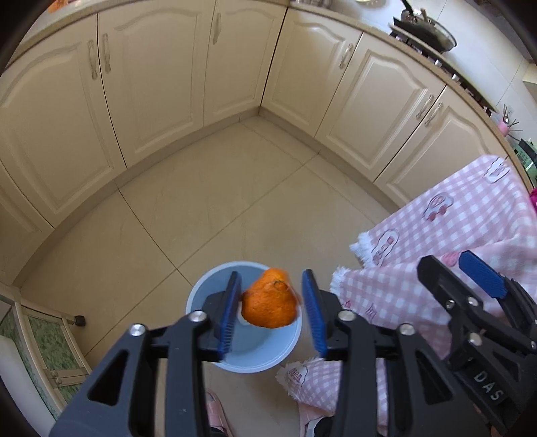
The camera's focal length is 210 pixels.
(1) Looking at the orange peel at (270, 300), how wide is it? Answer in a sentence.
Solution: The real-world width of the orange peel at (270, 300) is close to 3.4 cm.
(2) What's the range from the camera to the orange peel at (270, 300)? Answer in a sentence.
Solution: Seen from the camera, the orange peel at (270, 300) lies at a depth of 11.2 cm.
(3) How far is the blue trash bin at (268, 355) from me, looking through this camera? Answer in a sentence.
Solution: In this image, the depth of the blue trash bin at (268, 355) is roughly 41.9 cm.
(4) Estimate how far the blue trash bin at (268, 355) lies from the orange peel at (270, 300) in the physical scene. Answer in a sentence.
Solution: The real-world distance between the orange peel at (270, 300) and the blue trash bin at (268, 355) is approximately 40.6 cm.
